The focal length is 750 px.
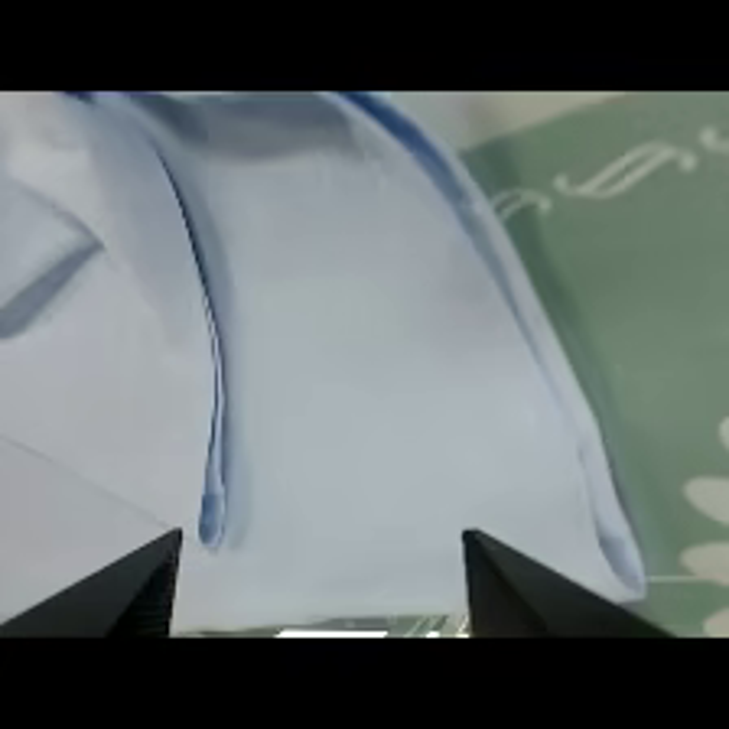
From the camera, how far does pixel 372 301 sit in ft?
0.806

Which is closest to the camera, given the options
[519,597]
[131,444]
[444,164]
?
[519,597]

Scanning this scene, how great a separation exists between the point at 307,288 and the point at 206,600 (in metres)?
0.164

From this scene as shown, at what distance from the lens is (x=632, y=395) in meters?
0.211

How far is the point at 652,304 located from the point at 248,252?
0.135 meters

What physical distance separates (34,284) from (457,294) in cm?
20.1

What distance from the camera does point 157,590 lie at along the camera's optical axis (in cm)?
17.2

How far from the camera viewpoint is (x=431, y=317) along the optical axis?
0.236 m

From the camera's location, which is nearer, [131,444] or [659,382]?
[659,382]

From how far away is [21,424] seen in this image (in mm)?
377

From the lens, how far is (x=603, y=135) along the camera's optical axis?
0.635 ft

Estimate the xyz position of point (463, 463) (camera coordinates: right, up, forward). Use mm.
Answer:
(49, -19, 247)

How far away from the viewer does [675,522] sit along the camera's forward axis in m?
0.216

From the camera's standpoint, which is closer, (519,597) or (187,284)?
(519,597)

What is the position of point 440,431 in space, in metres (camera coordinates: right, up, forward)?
(0.041, -0.009, 0.248)

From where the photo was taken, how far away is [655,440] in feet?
0.692

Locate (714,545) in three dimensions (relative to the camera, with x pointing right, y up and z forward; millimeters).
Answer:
(113, -40, 212)

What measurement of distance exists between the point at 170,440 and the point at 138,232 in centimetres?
8.9

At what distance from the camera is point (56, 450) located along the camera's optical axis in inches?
14.52

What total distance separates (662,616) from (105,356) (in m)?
0.237

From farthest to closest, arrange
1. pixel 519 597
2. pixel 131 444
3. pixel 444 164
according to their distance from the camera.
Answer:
pixel 131 444, pixel 444 164, pixel 519 597

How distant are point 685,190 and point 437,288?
72 millimetres
